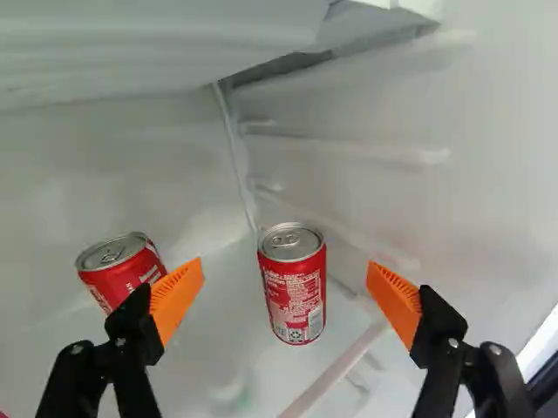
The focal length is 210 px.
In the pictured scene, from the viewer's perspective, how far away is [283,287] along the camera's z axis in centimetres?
15.7

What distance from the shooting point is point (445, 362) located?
93 millimetres

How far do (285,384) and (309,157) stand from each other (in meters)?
0.21

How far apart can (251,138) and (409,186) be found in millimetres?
219

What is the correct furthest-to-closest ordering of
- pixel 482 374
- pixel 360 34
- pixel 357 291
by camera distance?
1. pixel 357 291
2. pixel 360 34
3. pixel 482 374

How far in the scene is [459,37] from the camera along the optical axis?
10.1 cm

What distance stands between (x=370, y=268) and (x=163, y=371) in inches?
8.17

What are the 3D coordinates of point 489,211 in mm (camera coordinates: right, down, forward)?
(117, -4, 118)

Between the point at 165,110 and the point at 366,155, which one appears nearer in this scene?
the point at 366,155

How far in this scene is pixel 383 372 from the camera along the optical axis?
0.25m

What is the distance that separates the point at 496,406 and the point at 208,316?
0.24 m

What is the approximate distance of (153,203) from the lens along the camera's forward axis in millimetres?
285

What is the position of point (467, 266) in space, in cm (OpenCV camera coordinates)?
(12.1, 3.2, 13.8)

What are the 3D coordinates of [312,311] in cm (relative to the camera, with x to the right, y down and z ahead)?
(2.1, 7.9, 17.4)

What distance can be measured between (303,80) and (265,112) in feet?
0.24

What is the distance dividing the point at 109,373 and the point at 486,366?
183 millimetres

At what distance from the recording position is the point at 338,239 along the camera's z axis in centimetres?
22.8

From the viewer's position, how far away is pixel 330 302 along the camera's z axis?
23.4 centimetres

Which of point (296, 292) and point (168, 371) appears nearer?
point (296, 292)

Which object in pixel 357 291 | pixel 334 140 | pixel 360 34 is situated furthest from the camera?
pixel 357 291

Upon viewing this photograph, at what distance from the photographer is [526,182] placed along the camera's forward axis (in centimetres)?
10.2

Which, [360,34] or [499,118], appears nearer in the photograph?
[499,118]

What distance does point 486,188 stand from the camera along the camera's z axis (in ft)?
0.38
